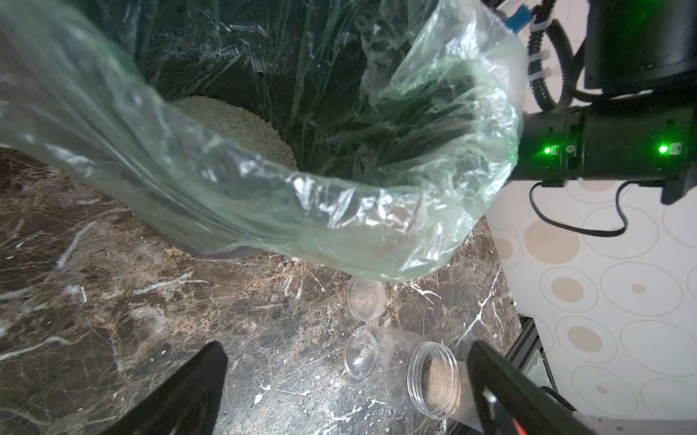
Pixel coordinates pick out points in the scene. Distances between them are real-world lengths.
### Distance of the spot at pixel (x=298, y=287) relative to the spot at pixel (x=441, y=252)?
239 millimeters

### How far from the camera would you say the spot at pixel (x=330, y=19) is?
192 millimeters

### Which would the camera see as farther away: the spot at pixel (x=297, y=50) or the spot at pixel (x=441, y=252)?
The spot at pixel (x=297, y=50)

### Judge whether the spot at pixel (x=298, y=287) lies more than 200 millimeters away from the camera. Yes or no?
Yes

